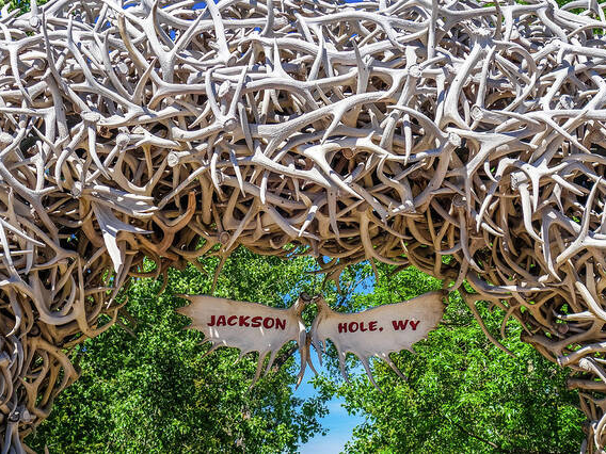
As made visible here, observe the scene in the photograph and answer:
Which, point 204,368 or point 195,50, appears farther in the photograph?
point 204,368

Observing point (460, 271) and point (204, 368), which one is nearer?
point (460, 271)

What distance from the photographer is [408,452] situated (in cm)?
799

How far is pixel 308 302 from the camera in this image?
3.37 meters

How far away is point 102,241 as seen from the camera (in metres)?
2.98

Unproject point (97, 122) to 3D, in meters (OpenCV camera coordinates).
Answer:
(-0.71, -0.36, 2.78)

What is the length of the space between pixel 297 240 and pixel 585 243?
1095 mm

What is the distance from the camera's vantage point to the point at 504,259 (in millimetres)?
3090

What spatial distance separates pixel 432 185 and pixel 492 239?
38 cm

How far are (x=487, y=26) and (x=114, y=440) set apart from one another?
6.20 meters

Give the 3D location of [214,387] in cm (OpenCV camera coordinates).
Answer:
(-93, 169, 847)

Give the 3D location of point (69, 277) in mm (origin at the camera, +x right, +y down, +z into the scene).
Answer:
(-852, 185, 2944)

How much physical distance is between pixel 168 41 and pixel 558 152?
1481mm

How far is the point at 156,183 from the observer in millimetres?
2942

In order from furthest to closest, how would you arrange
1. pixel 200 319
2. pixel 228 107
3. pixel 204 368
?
pixel 204 368
pixel 200 319
pixel 228 107

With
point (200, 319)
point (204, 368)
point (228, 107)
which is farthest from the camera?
point (204, 368)

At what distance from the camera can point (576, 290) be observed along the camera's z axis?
293cm

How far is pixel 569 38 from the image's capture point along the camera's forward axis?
3.13 meters

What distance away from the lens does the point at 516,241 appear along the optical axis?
10.1 ft

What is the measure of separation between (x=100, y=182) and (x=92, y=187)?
7 centimetres

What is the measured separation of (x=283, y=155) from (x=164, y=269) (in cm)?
80

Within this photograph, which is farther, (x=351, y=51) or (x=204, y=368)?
(x=204, y=368)

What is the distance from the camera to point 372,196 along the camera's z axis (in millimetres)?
2897
